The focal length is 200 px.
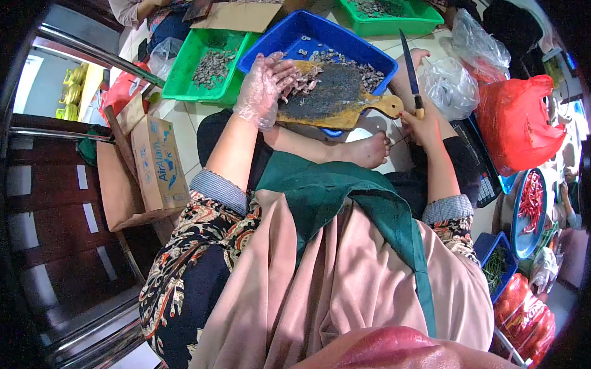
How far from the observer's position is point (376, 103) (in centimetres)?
41.2

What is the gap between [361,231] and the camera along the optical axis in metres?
0.21

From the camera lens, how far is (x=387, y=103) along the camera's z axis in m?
0.41

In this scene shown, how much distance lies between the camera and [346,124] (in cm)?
43.5

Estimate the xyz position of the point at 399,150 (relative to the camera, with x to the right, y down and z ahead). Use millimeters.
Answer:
(323, -104, 543)

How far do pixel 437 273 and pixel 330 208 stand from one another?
0.506 feet

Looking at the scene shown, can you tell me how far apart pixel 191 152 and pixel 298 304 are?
0.71 metres

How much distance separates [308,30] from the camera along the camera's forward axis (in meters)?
0.56

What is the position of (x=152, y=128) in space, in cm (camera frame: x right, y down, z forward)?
(-51.8, -20.2, 55.6)

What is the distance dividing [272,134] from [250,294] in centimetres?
41.2

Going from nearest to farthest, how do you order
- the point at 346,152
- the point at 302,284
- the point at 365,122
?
the point at 302,284
the point at 346,152
the point at 365,122

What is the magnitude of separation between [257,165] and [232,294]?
0.36 metres

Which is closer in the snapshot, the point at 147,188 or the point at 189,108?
the point at 147,188

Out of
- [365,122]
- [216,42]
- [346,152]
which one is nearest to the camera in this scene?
[346,152]

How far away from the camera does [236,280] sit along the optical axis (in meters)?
0.13

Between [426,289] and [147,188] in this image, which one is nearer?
[426,289]

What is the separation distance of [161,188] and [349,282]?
0.61 meters

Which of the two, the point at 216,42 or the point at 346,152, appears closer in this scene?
the point at 346,152

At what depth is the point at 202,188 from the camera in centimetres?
32.3

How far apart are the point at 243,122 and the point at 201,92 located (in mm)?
478

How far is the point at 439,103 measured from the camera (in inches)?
16.11

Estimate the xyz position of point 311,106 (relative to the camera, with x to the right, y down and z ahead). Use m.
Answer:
(0.037, -0.186, 0.445)

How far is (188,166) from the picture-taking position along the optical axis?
684 millimetres
